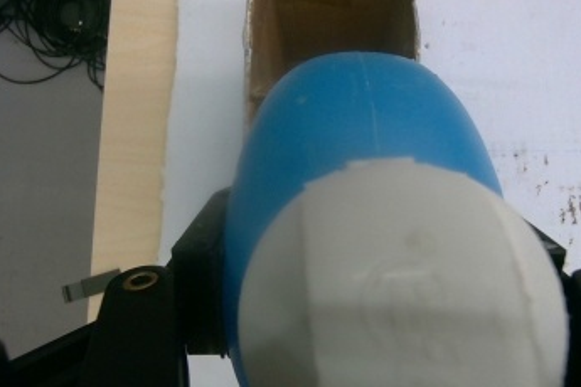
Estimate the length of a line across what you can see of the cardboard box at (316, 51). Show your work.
True size ≈ 10.5 cm
Edge pixels: (247, 53), (417, 49)
Size in the image = √((417 - 247)² + (53 - 49)²) = 170 px
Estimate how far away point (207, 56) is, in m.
0.406
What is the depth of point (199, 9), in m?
0.411
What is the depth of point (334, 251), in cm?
6.4
